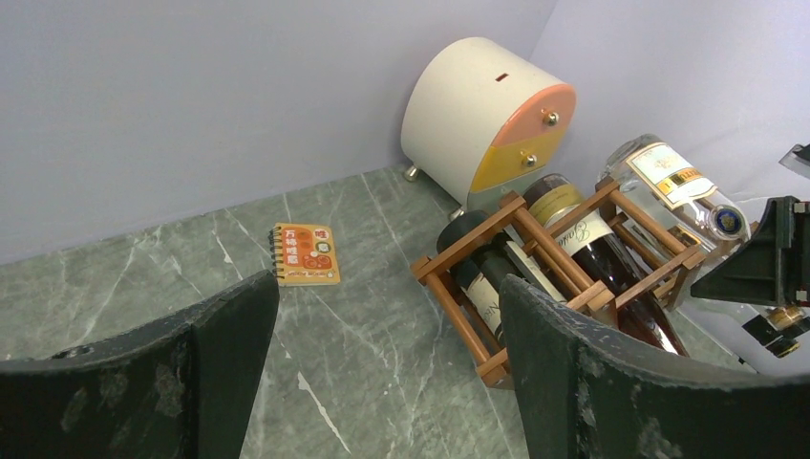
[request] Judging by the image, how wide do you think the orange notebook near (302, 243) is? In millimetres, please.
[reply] 82 mm.
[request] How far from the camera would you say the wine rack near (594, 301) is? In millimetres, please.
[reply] 321 mm.
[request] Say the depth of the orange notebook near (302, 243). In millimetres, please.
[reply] 566 mm.
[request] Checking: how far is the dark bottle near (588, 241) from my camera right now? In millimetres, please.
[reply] 473 mm.
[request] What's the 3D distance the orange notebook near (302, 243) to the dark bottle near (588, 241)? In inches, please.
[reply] 14 in.
